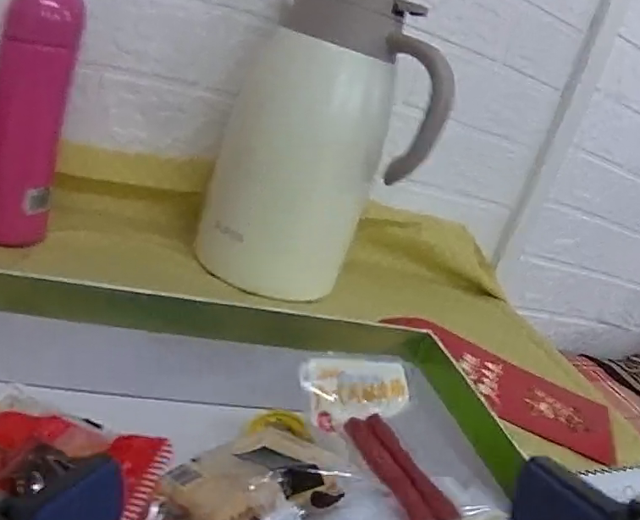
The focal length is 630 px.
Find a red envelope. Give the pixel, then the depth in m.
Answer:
[532, 402], 0.485 m

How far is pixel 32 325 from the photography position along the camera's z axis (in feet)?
0.97

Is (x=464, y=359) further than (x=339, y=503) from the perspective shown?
Yes

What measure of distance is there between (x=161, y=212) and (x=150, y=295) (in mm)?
262

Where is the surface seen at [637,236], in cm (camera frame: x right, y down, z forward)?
(45.1, -3.9, 82.1)

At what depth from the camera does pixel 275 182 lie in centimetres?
48.3

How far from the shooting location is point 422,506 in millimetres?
228

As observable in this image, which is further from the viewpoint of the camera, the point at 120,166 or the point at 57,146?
the point at 120,166

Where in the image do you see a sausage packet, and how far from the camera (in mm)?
[396,474], 240 mm

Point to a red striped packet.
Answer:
(32, 457)

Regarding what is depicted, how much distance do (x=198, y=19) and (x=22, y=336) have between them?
32.6 cm

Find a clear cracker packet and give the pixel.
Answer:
(231, 491)

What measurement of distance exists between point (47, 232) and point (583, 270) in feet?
2.20

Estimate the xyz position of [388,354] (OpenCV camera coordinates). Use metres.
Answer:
(0.041, 0.056, 0.373)

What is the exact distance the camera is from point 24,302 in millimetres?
289

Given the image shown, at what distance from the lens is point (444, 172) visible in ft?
2.19

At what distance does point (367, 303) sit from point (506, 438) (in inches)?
10.72

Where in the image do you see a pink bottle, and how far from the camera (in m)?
(28, 118), 0.414 m

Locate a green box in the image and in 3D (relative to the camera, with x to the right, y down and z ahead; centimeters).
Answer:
[176, 305], at (-7.3, 2.3, 31.6)

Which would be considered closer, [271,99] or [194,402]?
[194,402]

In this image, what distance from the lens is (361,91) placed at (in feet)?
1.53

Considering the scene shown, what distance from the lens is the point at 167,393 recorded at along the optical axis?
338 millimetres

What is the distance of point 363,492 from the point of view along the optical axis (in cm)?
23.4
